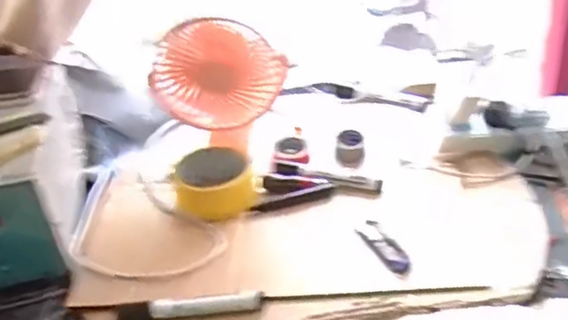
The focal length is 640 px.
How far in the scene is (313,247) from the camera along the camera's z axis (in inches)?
24.59

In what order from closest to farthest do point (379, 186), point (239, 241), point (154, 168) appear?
point (239, 241), point (379, 186), point (154, 168)

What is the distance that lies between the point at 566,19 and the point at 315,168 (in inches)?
23.48

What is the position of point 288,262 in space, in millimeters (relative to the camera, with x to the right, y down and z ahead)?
(4, 97, 607)

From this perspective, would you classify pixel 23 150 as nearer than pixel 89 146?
Yes

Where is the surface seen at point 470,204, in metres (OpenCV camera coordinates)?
(0.199, 0.048, 0.675)

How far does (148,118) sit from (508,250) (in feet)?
1.608

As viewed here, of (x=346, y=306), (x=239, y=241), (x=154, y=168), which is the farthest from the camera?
(x=154, y=168)

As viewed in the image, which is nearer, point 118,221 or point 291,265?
point 291,265

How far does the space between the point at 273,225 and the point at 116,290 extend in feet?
0.540

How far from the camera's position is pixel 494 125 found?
2.460ft

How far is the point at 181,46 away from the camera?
68.6cm

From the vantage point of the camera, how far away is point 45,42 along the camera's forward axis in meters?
0.951

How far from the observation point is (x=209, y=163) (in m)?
0.726

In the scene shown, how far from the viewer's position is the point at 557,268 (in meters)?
0.606

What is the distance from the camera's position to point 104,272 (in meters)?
0.637

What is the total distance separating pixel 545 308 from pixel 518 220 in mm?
115

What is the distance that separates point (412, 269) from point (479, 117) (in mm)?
250

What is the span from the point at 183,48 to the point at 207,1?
1810 millimetres

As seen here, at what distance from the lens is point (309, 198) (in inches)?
27.60

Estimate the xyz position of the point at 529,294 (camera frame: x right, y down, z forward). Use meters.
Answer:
(0.214, 0.117, 0.550)

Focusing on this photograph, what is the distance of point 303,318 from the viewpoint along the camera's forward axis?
1.830 ft

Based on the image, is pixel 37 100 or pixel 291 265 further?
pixel 37 100
